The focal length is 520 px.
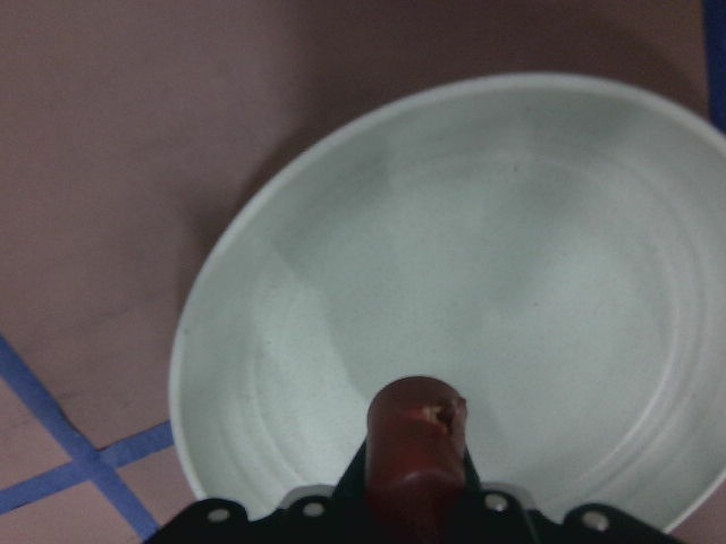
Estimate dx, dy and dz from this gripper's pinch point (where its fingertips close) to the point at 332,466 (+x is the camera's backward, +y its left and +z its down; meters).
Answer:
(-0.057, 0.026, 0.023)

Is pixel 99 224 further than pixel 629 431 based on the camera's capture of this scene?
No

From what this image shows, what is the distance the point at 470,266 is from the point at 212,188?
0.309 ft

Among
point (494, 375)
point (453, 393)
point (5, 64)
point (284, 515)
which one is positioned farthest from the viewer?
point (494, 375)

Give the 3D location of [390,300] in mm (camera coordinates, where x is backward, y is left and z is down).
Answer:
(-192, -8, 11)

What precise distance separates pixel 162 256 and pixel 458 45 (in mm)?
124

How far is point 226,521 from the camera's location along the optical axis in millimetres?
106

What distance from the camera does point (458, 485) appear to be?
122mm

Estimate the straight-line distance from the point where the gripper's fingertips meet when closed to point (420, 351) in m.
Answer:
0.049

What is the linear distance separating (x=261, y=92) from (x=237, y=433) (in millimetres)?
124

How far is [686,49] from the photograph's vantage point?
0.578ft

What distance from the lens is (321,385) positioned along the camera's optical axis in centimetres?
20.2

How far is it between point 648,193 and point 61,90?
0.640ft

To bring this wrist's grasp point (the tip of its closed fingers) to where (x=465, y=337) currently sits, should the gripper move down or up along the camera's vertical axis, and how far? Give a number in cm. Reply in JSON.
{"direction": "up", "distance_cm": 3.3}

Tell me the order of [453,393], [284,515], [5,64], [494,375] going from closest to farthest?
[284,515], [453,393], [5,64], [494,375]

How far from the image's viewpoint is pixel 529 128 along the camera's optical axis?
167 mm

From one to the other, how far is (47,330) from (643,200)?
0.219 metres

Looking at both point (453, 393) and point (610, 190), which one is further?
point (610, 190)

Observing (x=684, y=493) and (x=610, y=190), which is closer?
(x=610, y=190)

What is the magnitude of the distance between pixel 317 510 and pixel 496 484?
0.131 metres

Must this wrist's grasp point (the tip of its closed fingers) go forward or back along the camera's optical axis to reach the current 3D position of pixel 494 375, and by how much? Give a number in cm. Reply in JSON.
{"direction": "forward", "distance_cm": 4.6}

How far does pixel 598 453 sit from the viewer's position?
21.9 cm

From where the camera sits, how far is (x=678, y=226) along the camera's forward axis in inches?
7.15

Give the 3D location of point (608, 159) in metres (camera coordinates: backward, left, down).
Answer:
(-0.174, -0.080, -0.037)

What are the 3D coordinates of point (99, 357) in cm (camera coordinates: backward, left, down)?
(-19.9, 10.2, 3.3)

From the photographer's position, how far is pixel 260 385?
19.8cm

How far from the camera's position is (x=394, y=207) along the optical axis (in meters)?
0.179
